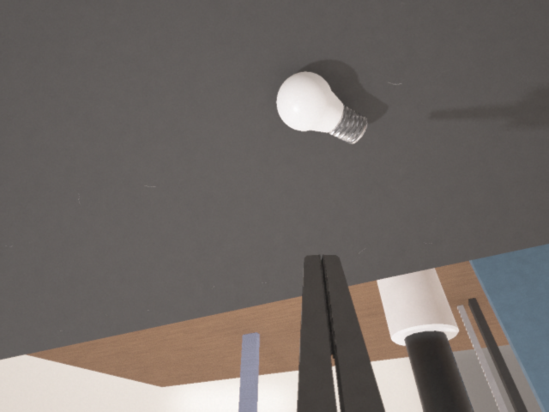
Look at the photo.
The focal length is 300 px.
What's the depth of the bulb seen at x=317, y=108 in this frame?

5.6 inches.

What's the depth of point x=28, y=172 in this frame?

8.2 inches.

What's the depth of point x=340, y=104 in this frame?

6.0 inches.

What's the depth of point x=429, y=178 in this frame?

8.5 inches.

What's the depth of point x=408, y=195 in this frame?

9.0 inches.

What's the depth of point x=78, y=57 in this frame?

5.9 inches.

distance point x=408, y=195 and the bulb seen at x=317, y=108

4.9 inches.

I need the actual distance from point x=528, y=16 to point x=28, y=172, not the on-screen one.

11.9 inches.

